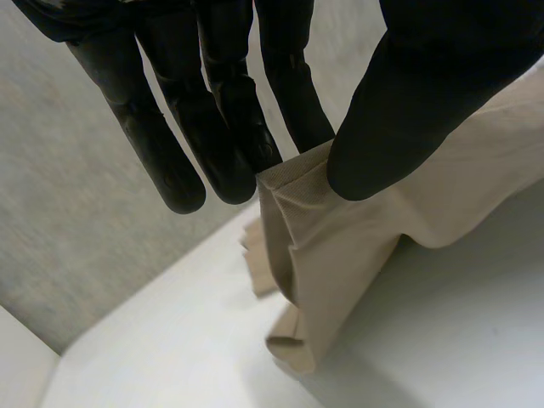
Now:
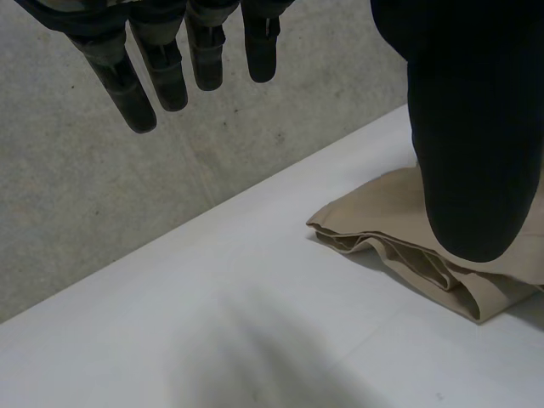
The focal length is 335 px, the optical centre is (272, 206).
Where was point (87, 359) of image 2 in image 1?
[194, 331]
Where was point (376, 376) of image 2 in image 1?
[440, 325]
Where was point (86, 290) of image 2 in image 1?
[175, 277]
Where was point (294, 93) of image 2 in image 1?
[331, 69]
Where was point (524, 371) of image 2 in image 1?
out of view
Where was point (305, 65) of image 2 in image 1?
[338, 39]
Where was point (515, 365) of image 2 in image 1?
out of view
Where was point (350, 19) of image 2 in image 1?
out of view
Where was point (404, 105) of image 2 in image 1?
hidden
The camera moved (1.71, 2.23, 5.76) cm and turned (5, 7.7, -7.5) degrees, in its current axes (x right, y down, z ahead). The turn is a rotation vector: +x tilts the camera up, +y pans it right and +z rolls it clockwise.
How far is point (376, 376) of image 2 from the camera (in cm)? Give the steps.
Same point in image 1: (440, 325)
Lens distortion: small
With the camera's turn undone = (440, 325) rotated by (-5, -7.7, 7.5) degrees = (374, 370)
Parallax in y = 370 - 376 = -6 px, too small to triangulate
Depth ≈ 27.1 cm
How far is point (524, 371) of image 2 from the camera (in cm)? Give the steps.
Same point in image 1: out of view, so can't triangulate
Depth ≈ 24.1 cm
